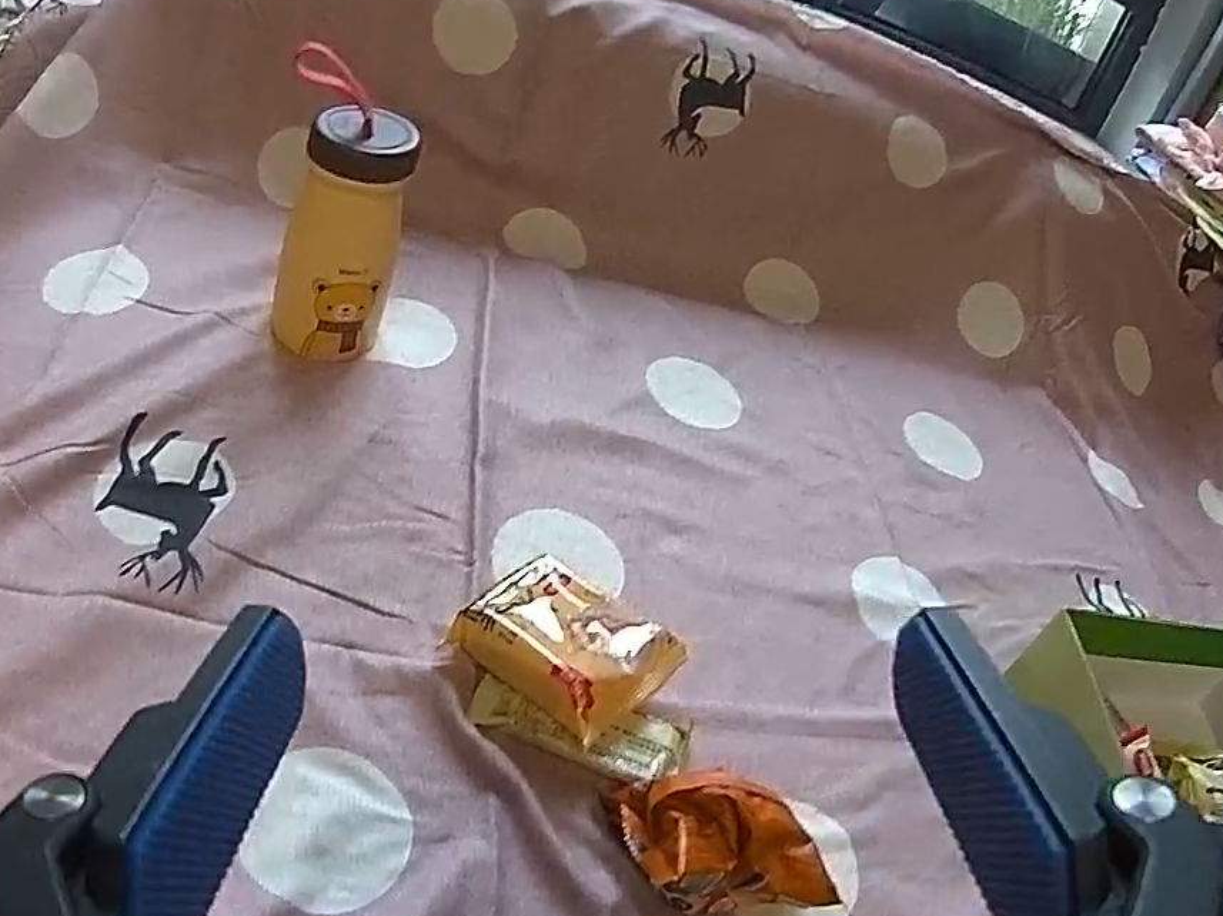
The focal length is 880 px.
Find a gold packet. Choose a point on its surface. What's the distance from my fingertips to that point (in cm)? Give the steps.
Where the fingertips would meet: at (607, 614), depth ≈ 13.1 cm
Gold packet: at (552, 635), depth ≈ 35.8 cm
Ahead = object depth - fingertip depth = 35.8 - 13.1 = 22.7 cm
Right of the fingertips ≈ -2.3 cm
Down from the fingertips ≈ 7.0 cm
Distance = sqrt(ahead^2 + right^2 + down^2) = sqrt(22.7^2 + (-2.3)^2 + 7.0^2) = 23.9 cm
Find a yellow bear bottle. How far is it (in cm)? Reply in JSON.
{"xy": [338, 254], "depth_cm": 46.1}
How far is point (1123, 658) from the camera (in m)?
0.44
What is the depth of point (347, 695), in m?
0.34
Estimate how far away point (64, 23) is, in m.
0.55
